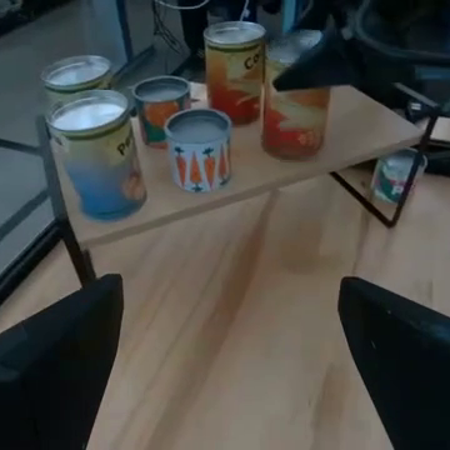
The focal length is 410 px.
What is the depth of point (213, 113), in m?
0.399
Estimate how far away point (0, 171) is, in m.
2.206
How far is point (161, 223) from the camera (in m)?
0.385
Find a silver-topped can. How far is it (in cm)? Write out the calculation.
Pixel: (198, 126)
Opposite edges: (198, 109), (198, 191)
Span in pixels = 191 − 109 = 82 px
True span ≈ 8.3 cm
Distance = focal length × true span ÷ span in pixels = 410 × 8.3 ÷ 82 = 41.5 cm
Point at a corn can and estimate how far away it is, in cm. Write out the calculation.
Pixel: (295, 108)
Opposite edges: (265, 92), (329, 95)
Span in pixels = √((329 − 265)² + (95 − 92)²) = 64 px
True span ≈ 6.2 cm
Distance = focal length × true span ÷ span in pixels = 410 × 6.2 ÷ 64 = 39.7 cm
